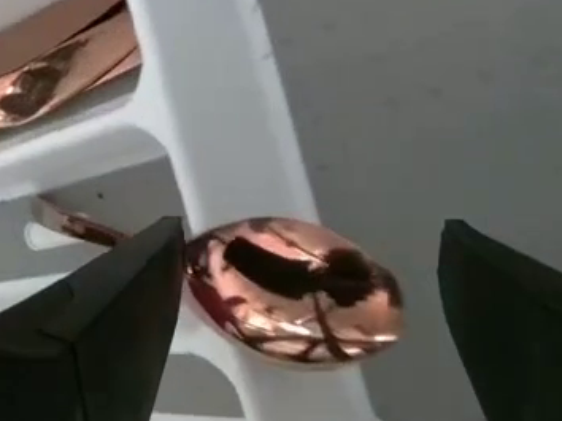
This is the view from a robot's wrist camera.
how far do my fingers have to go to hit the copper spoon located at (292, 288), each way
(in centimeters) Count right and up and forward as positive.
-0.3, -1.3, -0.1

